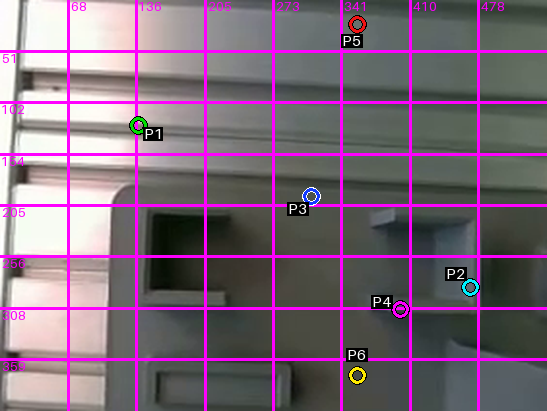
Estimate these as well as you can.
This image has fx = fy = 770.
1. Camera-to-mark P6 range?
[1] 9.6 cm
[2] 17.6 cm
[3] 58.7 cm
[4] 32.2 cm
[4] 32.2 cm
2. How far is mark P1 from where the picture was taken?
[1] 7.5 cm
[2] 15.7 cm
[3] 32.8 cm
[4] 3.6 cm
[3] 32.8 cm
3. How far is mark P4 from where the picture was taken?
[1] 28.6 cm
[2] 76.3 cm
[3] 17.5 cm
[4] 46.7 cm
[1] 28.6 cm
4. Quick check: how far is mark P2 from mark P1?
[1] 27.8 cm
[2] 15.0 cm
[2] 15.0 cm
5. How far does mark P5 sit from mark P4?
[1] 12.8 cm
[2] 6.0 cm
[1] 12.8 cm
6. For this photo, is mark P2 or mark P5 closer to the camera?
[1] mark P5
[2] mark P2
[2] mark P2
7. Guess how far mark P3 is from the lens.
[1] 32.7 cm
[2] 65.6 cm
[1] 32.7 cm
